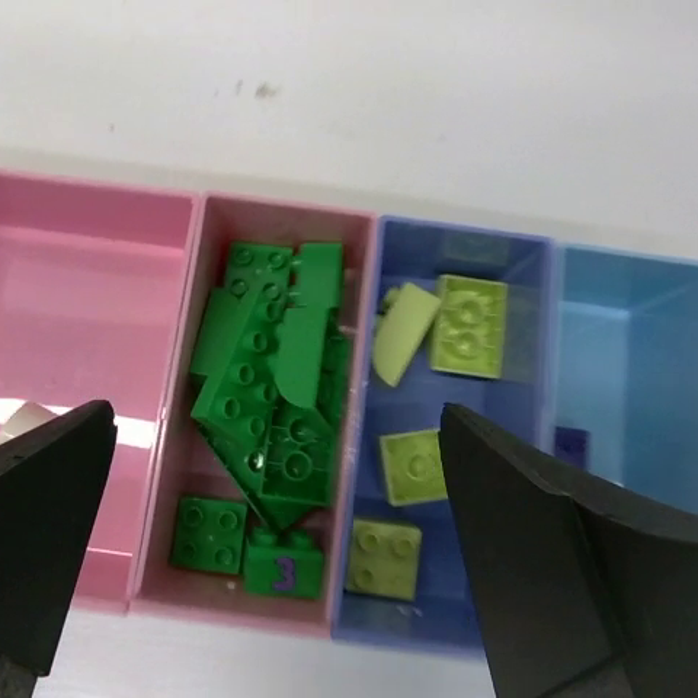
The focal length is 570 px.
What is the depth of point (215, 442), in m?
0.265
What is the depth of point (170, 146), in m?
0.319
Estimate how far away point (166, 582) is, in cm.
23.4
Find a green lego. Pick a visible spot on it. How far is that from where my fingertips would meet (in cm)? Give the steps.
Where the fingertips would meet: at (274, 418), depth ≈ 14.9 cm
Green lego: at (386, 546), depth ≈ 26.0 cm
Ahead = object depth - fingertip depth = 26.0 - 14.9 = 11.1 cm
Right of the fingertips ≈ 4.7 cm
Down from the fingertips ≈ 7.3 cm
Straight-line distance = √(ahead² + right² + down²) = √(11.1² + 4.7² + 7.3²) = 14.1 cm
